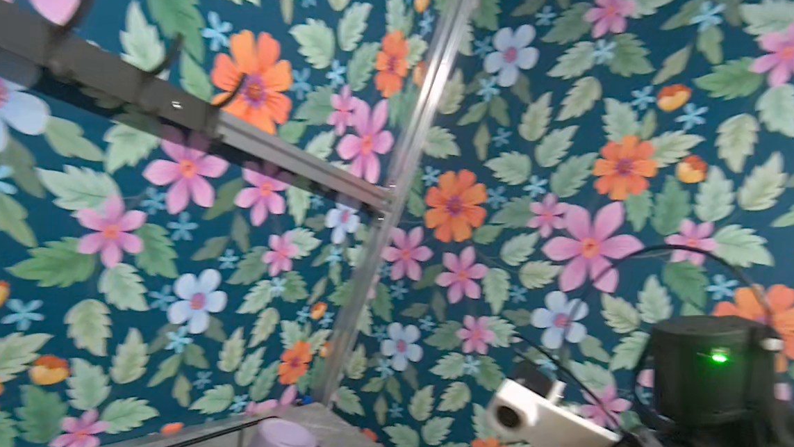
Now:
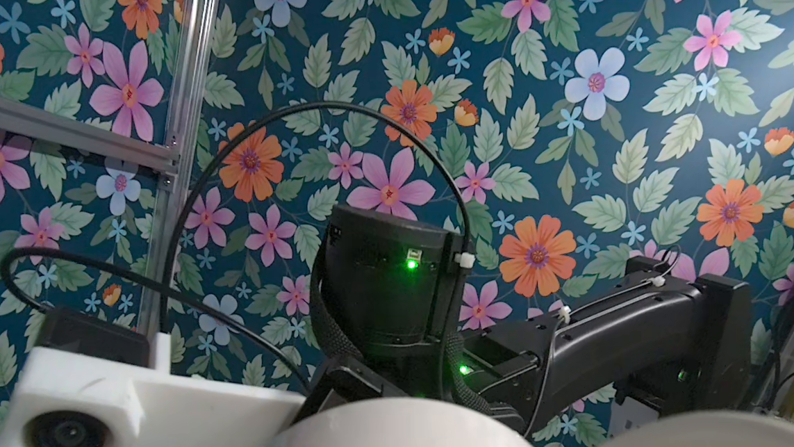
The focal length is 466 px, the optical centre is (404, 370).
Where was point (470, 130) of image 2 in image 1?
[694, 187]
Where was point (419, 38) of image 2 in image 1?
[648, 95]
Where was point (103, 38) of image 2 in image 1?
[358, 96]
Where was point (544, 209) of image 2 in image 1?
[777, 278]
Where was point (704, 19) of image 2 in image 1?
out of view
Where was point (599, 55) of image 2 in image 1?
out of view
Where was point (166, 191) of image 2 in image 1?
[377, 227]
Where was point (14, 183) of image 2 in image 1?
[273, 209]
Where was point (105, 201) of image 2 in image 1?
[331, 230]
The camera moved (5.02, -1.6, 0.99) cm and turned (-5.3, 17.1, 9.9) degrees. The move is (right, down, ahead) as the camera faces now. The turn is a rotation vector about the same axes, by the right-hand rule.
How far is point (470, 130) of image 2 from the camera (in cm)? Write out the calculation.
In image 1: (694, 187)
Lens distortion: small, but non-square pixels can throw off triangulation
Depth ≈ 72.4 cm
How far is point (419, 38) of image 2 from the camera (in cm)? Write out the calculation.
In image 1: (648, 95)
Lens distortion: small, but non-square pixels can throw off triangulation
Depth ≈ 70.9 cm
